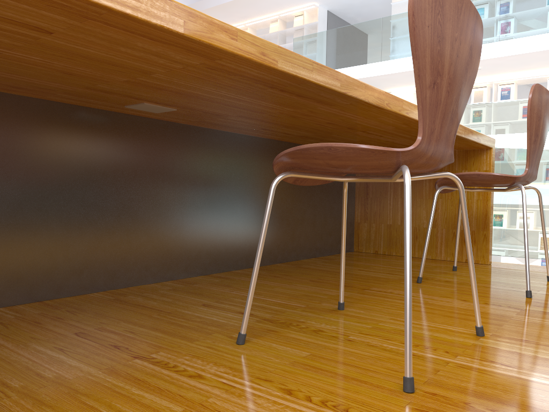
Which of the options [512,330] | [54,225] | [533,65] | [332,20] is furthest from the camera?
[332,20]

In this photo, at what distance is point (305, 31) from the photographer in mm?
10201

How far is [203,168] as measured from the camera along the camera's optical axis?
178 centimetres

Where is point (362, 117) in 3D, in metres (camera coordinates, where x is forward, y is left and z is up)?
(1.48, -0.27, 0.28)

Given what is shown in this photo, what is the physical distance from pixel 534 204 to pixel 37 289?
7.04 feet

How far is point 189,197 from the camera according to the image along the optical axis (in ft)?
5.68

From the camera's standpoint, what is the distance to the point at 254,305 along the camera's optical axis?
1.32m

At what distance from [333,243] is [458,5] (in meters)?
1.76

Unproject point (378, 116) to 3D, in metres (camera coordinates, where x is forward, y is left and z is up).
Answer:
(1.46, -0.32, 0.27)

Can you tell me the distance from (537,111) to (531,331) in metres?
0.80

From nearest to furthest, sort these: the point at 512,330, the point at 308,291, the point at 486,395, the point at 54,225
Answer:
the point at 486,395, the point at 512,330, the point at 54,225, the point at 308,291

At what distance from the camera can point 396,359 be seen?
0.91 metres

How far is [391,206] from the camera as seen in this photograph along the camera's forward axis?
2.58 meters

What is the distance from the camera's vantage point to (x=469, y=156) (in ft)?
7.62

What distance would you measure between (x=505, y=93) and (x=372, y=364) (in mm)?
8021

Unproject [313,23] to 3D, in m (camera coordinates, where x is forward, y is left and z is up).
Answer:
(10.01, -0.82, 3.84)

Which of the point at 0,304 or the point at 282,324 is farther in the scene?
the point at 0,304

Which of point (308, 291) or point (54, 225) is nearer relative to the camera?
point (54, 225)

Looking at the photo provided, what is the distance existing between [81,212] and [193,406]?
89cm

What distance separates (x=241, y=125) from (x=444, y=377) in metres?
1.14

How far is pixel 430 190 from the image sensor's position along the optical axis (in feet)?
8.02

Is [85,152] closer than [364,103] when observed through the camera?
No

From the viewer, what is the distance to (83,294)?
141cm
